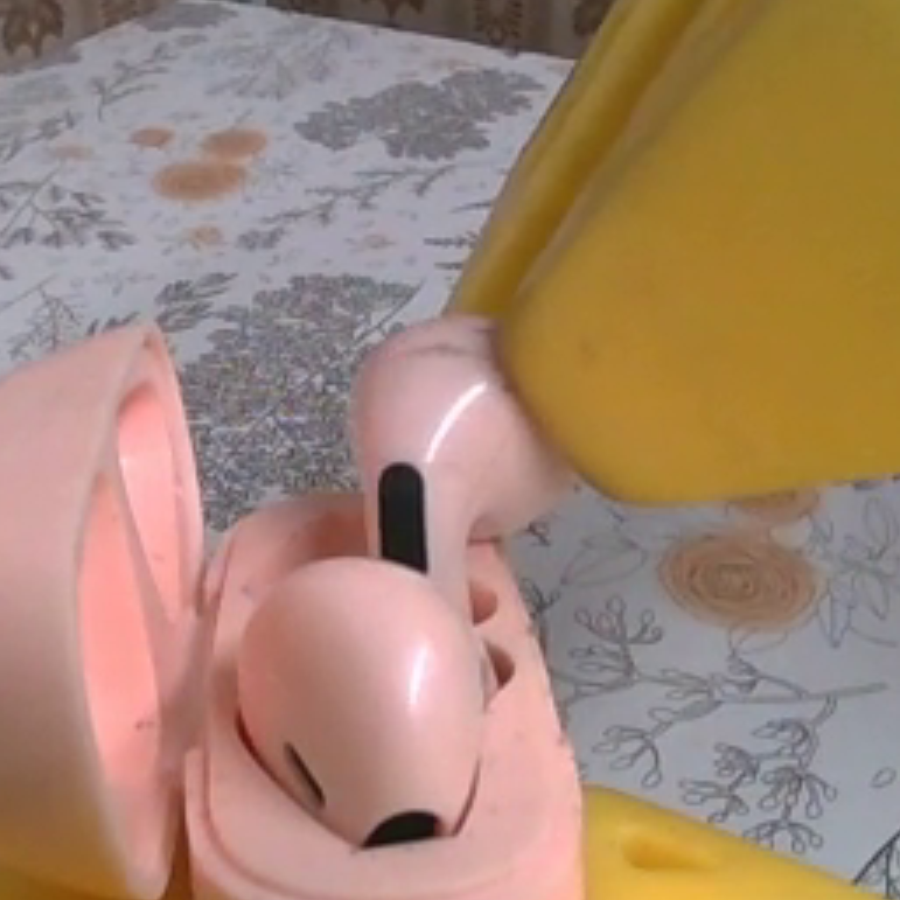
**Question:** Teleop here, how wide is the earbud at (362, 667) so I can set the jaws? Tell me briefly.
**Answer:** Something like 1.3 cm.

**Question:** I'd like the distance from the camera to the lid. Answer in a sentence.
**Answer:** It's 6.7 cm away.

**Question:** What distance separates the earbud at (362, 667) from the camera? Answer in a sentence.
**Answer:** The earbud at (362, 667) sits about 6.8 cm away.

